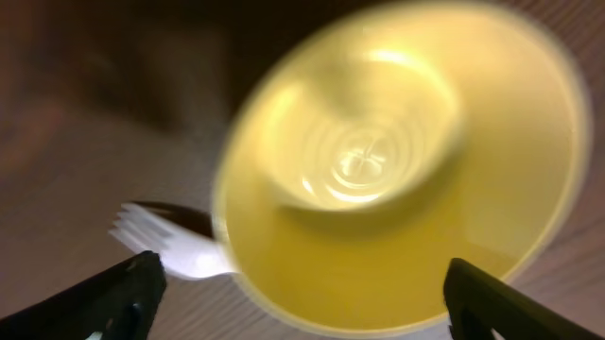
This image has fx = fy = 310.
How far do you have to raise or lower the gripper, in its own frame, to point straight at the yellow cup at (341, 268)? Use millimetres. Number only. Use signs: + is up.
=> -28
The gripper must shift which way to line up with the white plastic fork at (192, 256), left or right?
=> left
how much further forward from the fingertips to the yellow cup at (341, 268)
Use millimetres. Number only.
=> 36
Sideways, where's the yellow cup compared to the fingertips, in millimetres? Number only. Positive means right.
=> 19
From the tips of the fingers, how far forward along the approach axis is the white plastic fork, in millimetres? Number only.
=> 41
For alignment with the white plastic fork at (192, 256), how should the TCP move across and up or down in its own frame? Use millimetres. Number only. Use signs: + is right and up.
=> (-50, -26)
